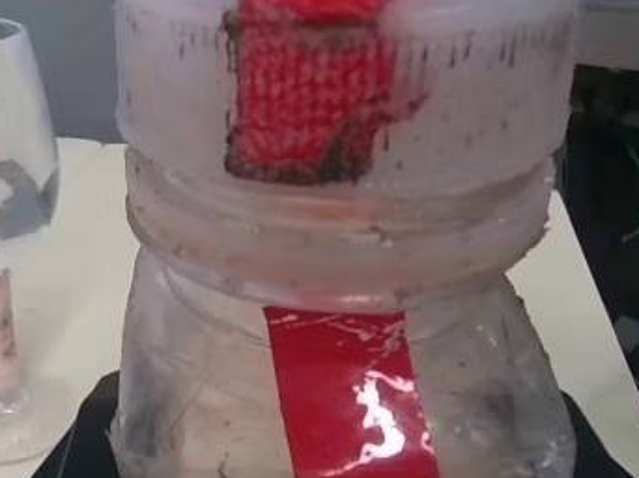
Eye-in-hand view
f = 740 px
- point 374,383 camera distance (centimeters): 6
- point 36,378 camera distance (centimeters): 34
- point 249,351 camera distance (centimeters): 6
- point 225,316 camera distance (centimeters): 6
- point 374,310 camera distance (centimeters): 6
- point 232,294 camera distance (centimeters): 6
